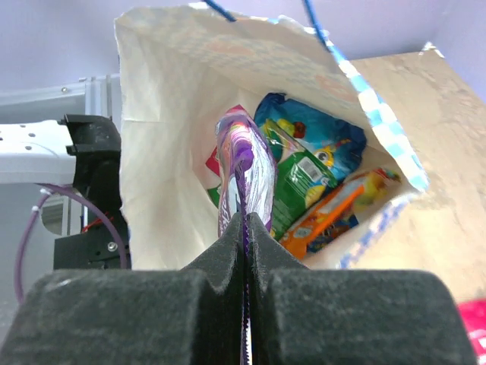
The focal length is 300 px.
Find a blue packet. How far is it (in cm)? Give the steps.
Pixel: (332, 140)
Edges: (265, 96), (360, 162)
Size in pixels = √((360 - 265)² + (162 - 96)²) = 116 px
Physical size ≈ 16.0 cm
Distance = focal length × physical size / size in pixels = 300 × 16.0 / 116 = 41.4 cm
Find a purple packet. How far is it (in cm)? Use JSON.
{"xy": [247, 163], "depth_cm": 15.4}
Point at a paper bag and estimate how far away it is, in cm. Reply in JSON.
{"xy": [193, 64], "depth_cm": 31.3}
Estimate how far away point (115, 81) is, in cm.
60.4
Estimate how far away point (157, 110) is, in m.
0.30
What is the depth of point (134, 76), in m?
0.26
